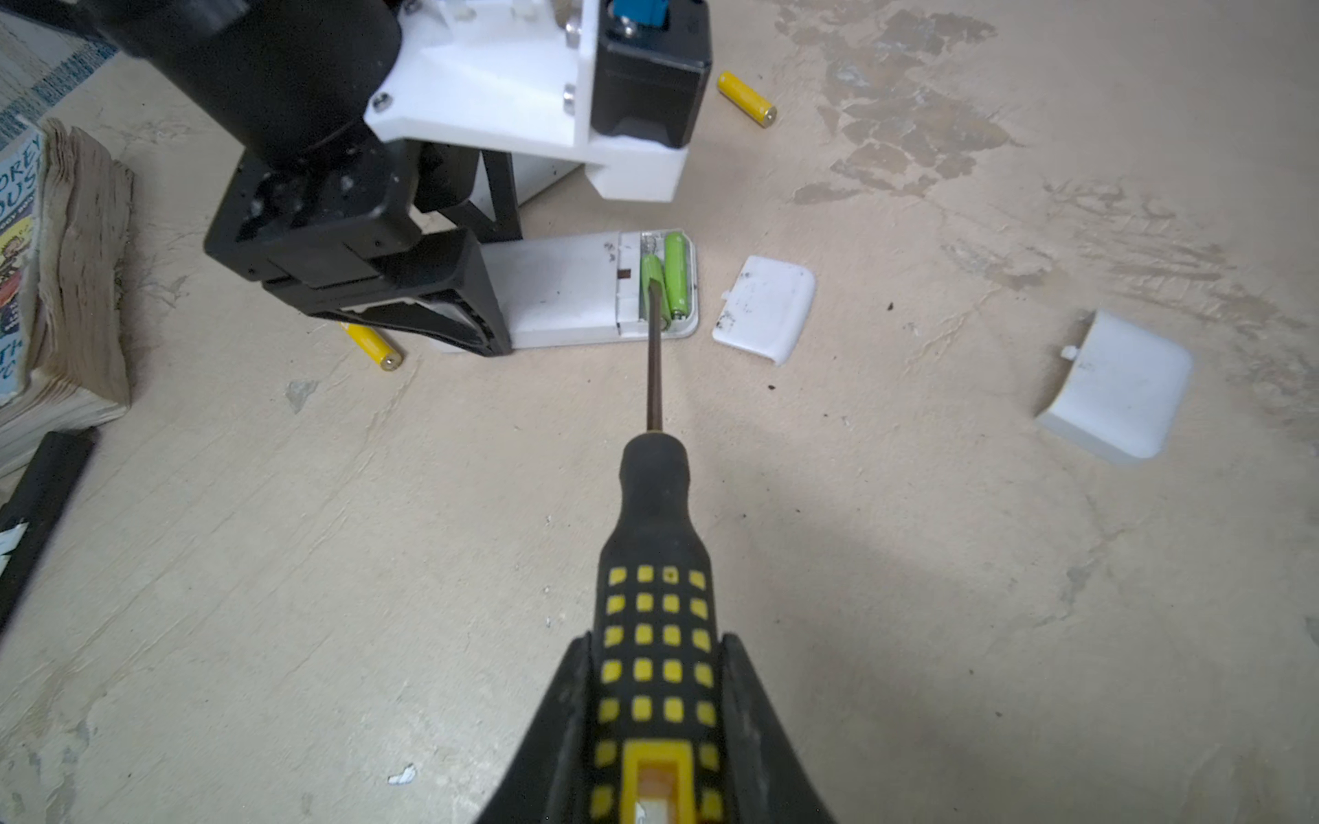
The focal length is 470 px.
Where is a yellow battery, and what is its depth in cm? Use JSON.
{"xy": [371, 345], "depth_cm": 22.3}
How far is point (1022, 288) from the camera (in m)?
0.208
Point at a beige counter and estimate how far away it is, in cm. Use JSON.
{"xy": [928, 570], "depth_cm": 16.8}
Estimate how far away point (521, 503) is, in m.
0.195
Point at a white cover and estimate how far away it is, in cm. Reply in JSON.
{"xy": [767, 306], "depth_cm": 21.2}
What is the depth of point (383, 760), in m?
0.165
